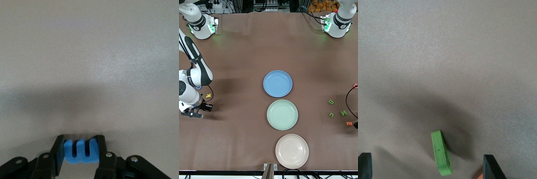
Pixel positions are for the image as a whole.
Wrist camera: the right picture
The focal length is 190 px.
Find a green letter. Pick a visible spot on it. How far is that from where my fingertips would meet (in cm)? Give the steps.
Where the fingertips would meet: pixel (427, 163), depth ~ 16.4 cm
Green letter: pixel (441, 152), depth ~ 15.1 cm
Ahead = object depth - fingertip depth = 15.1 - 16.4 = -1.3 cm
Right of the fingertips ~ 1.2 cm
Down from the fingertips ~ -1.3 cm
Distance = sqrt(ahead**2 + right**2 + down**2) = sqrt((-1.3)**2 + 1.2**2 + (-1.3)**2) = 2.2 cm
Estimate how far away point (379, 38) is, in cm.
15.3
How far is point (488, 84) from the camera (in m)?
0.156
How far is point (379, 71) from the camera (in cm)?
15.6
